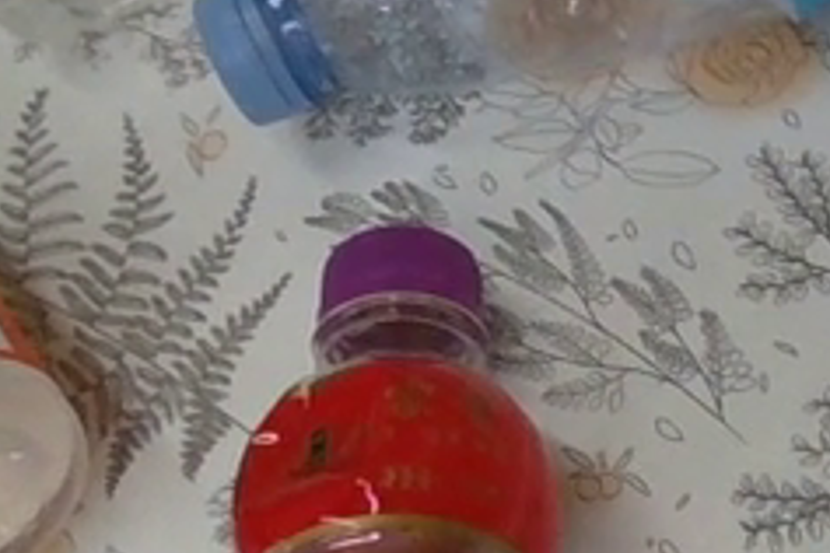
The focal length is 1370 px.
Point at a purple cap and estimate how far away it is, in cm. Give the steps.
Pixel: (400, 257)
Edge pixels: (322, 275), (476, 271)
Size in pixels = sqrt((476 - 322)**2 + (275 - 271)**2) = 154 px
Physical size ~ 2.9 cm
Depth = focal length * physical size / size in pixels = 1370 * 2.9 / 154 = 25.8 cm
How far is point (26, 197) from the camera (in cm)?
33.3
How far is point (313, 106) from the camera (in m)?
0.296
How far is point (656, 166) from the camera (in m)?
0.287
